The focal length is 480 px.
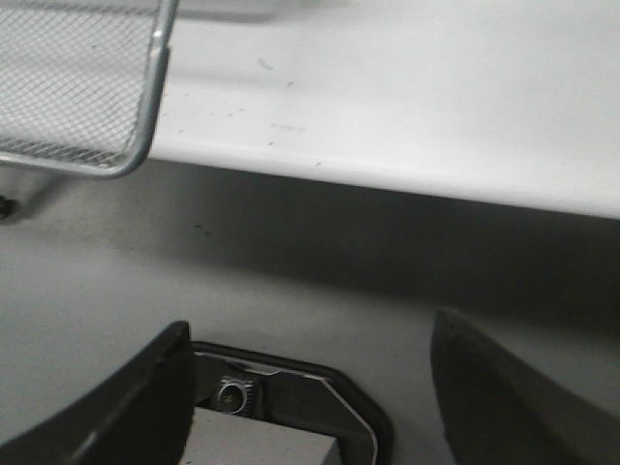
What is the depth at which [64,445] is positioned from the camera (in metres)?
0.07

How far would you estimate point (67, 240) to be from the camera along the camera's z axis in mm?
1156

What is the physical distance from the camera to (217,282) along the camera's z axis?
3.485 feet

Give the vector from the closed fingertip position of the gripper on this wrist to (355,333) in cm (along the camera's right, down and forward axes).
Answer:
(9.6, 19.9, 86.5)

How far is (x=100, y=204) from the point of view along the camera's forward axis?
3.791ft

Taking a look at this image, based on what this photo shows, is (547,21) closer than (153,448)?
No

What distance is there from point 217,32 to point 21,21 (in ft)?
0.47

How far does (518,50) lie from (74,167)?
233 millimetres

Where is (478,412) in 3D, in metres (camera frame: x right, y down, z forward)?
(0.031, 0.035, 0.088)

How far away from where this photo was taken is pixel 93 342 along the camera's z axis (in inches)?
43.36

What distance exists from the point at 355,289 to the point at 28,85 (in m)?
0.77

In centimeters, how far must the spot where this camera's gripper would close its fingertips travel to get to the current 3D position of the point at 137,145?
11.1

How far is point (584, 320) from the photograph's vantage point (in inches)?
35.27

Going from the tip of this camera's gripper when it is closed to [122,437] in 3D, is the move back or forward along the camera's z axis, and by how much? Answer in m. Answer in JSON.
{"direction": "back", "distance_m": 0.044}

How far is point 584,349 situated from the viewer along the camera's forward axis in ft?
2.92

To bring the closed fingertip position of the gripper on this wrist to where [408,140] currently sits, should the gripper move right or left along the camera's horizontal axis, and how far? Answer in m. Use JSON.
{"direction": "right", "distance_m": 0.054}

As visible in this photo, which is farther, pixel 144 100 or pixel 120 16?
pixel 120 16

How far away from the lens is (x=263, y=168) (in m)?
0.28

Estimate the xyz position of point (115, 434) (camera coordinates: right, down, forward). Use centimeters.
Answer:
(-2.8, 3.1, 7.1)

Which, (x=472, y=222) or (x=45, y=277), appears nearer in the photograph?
(x=472, y=222)

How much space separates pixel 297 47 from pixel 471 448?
0.25 m

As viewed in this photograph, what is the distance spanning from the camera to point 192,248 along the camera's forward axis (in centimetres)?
108.8

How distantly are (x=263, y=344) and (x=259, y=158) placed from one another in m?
0.80

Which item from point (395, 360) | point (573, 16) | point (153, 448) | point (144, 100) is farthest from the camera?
point (395, 360)

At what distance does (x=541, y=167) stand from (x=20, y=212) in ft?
4.11

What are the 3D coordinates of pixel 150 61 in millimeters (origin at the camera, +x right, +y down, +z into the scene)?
(-54, -55, 165)

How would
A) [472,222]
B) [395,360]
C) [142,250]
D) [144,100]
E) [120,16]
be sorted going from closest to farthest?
1. [144,100]
2. [120,16]
3. [472,222]
4. [395,360]
5. [142,250]
